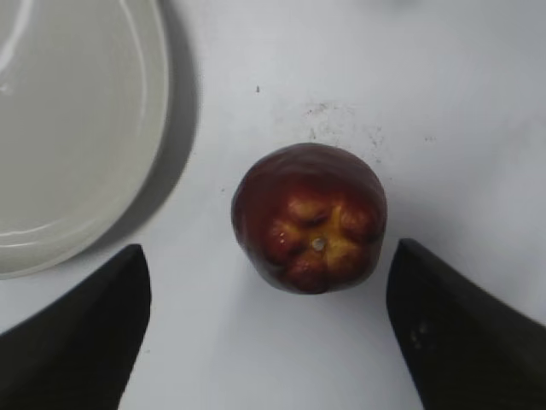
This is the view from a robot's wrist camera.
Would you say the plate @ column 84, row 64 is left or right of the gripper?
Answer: Left, no doubt.
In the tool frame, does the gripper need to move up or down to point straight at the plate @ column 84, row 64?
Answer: Go up.
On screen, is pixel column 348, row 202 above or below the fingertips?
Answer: Pixel column 348, row 202 appears above the fingertips in the image.
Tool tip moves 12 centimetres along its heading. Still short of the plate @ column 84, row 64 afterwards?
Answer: no
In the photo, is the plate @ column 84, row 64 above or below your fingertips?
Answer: In the photo, the plate @ column 84, row 64 is above the fingertips.
